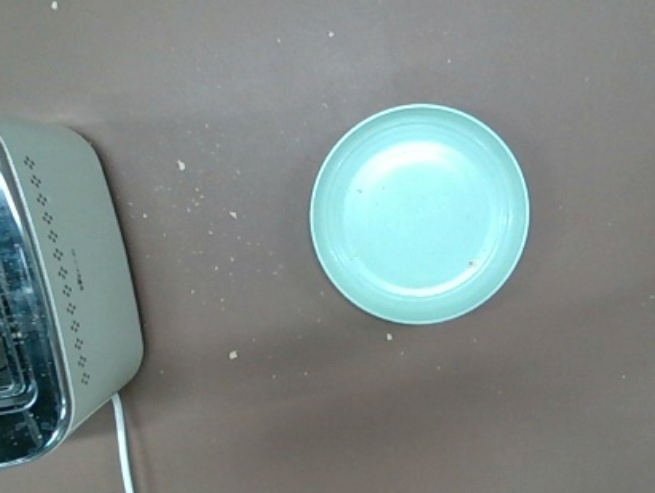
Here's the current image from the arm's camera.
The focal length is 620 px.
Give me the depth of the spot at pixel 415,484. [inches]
23.8 in
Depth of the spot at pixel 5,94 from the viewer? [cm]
57.8 cm
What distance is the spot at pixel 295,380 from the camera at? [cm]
59.8 cm
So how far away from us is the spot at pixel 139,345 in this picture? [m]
0.581 m
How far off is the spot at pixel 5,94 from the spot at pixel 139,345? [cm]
25.8 cm
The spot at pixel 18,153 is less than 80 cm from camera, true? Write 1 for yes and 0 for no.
1
